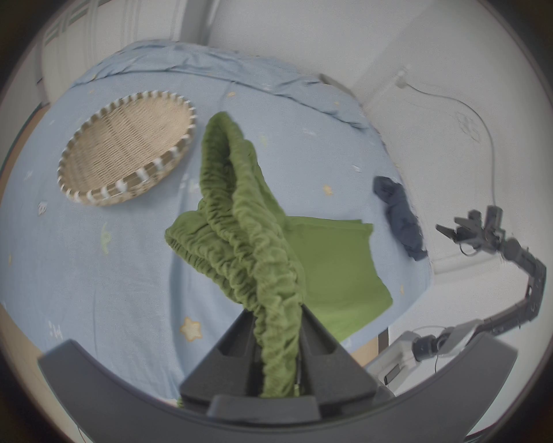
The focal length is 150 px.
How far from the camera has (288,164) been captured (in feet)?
1.228

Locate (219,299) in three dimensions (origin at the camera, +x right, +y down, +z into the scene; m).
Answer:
(-0.091, 0.123, 0.212)

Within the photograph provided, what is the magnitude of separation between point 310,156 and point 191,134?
333mm

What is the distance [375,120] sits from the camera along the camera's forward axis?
36.45 inches

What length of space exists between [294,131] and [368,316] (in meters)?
0.521

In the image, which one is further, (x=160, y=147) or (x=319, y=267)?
(x=160, y=147)

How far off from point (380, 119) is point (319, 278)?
4.443 ft

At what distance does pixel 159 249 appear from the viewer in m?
0.198

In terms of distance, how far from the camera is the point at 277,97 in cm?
50.0

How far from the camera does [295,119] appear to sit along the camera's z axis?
1.560 ft

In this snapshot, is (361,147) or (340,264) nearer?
(340,264)

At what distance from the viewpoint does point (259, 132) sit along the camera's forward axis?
0.377 metres

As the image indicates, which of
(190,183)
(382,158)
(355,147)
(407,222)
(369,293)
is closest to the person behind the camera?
(369,293)

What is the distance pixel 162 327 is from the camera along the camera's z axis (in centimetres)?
16.0

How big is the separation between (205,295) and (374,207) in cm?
56.7

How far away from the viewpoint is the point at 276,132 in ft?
1.327

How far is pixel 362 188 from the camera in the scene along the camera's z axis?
488 millimetres

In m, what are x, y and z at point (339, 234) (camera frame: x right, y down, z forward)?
(0.110, 0.022, 0.250)

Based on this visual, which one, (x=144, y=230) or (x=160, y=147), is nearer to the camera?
(x=144, y=230)

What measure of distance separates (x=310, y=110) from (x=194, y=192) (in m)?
0.625

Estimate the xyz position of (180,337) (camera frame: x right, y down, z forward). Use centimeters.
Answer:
(-14.6, 17.5, 16.6)

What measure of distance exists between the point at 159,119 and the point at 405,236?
80.7 cm

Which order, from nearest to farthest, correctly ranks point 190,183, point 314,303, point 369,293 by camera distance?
point 314,303
point 369,293
point 190,183
